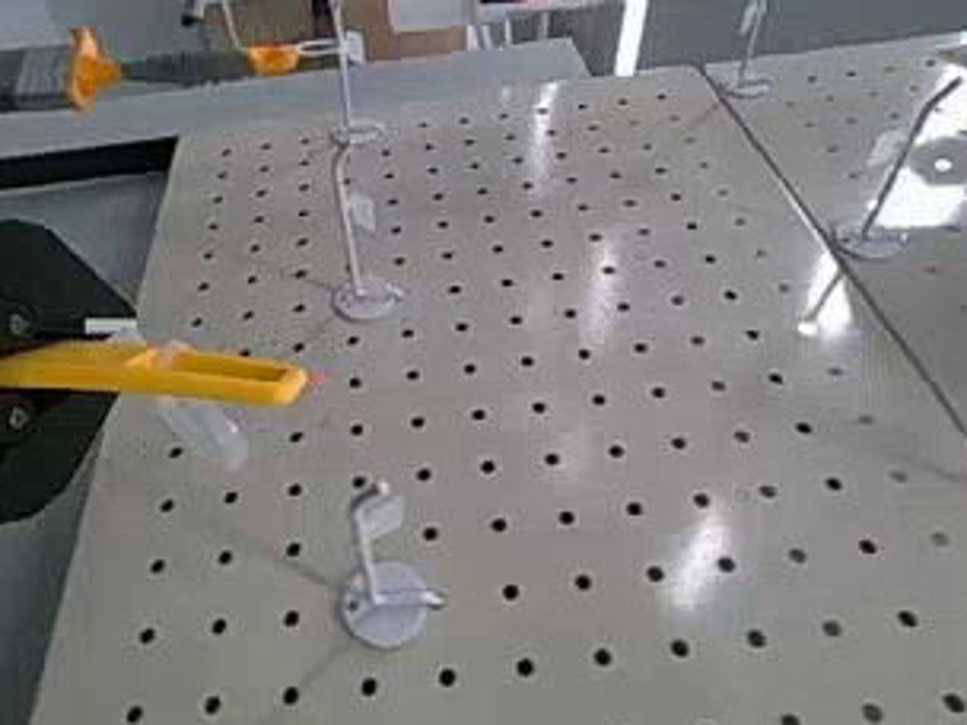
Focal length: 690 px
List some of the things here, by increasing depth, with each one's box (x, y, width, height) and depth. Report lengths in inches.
- white metal display hook: [340, 480, 105, 169]; 10.5 in
- white metal display hook: [833, 76, 131, 185]; 15.1 in

